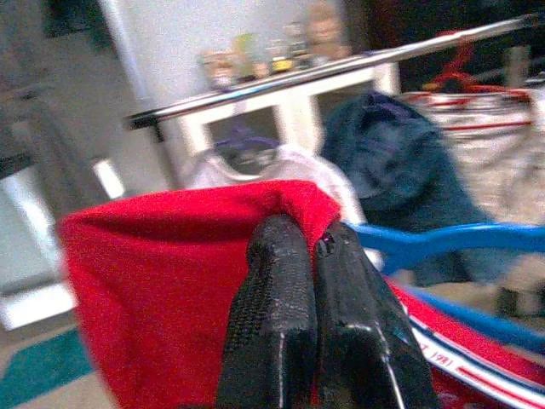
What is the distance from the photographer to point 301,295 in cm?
6.4

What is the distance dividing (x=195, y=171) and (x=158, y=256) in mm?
562

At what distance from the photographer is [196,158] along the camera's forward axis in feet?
2.22

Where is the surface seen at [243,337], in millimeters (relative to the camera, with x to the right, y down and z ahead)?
(-5, 23, 60)

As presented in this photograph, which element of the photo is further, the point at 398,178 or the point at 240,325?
the point at 398,178

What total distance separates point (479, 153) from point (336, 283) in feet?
2.46

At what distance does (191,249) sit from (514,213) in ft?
2.48

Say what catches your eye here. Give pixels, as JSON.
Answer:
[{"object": "blue hanger bar", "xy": [442, 244]}]

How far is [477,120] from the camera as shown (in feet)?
2.20

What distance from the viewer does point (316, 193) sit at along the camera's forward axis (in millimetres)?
89

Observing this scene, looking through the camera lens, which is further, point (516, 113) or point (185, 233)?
point (516, 113)

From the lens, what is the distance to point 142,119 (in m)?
0.58

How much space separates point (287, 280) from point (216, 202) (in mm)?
50

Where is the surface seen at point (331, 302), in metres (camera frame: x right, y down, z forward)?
(0.010, 0.018, 0.063)

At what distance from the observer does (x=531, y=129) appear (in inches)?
24.25

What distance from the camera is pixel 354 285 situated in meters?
0.07

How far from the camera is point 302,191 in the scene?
89 millimetres
